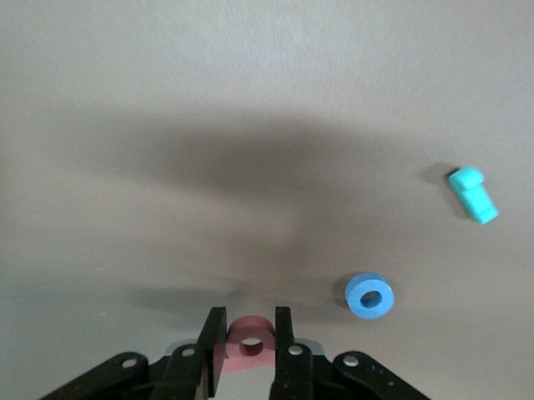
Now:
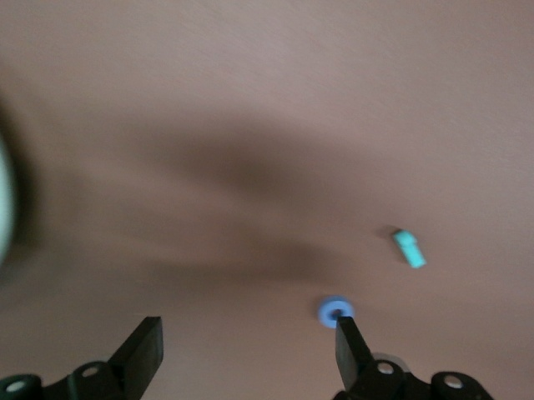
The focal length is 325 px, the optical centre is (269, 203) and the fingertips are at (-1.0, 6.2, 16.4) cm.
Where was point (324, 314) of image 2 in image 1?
[357, 300]
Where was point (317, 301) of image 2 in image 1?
[343, 282]
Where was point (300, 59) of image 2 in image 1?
out of view
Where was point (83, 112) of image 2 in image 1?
out of view
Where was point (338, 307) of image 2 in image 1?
[373, 289]
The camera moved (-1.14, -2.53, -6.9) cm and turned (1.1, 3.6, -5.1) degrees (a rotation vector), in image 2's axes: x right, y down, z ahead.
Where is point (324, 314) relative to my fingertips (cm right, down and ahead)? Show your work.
Match in image 1: (357, 300)
Lens distortion: small
Without the rotation = (357, 300) rotated by (-1.1, -3.6, 5.1) degrees = (327, 312)
Disparity in x = 327 - 324 = 3 px, too small to triangulate
Depth ≈ 24.2 cm
Right of the camera = (x - centre x) * depth / focal length = (324 - 269) * 24.2 / 325 = 4.1 cm
Down from the camera = (y - centre y) * depth / focal length = (314 - 203) * 24.2 / 325 = 8.3 cm
From the fingertips = (right, down, depth) - fingertips = (4.1, 8.3, 24.2) - (-1.0, 6.2, 16.4) = (5.1, 2.1, 7.8) cm
Between the fingers? no
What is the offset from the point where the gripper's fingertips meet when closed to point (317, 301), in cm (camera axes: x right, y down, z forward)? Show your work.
Match in image 1: (343, 282)
Lens distortion: small
Without the rotation = (343, 282) rotated by (-1.1, -3.6, 5.1) degrees = (315, 293)
Disparity in y = 293 - 301 = -8 px, too small to triangulate
Depth ≈ 24.5 cm
Right of the camera = (x - centre x) * depth / focal length = (317 - 269) * 24.5 / 325 = 3.6 cm
Down from the camera = (y - centre y) * depth / focal length = (301 - 203) * 24.5 / 325 = 7.4 cm
From the fingertips = (right, down, depth) - fingertips = (3.6, 7.4, 24.5) - (-1.0, 6.2, 16.4) = (4.6, 1.2, 8.1) cm
Between the fingers? no
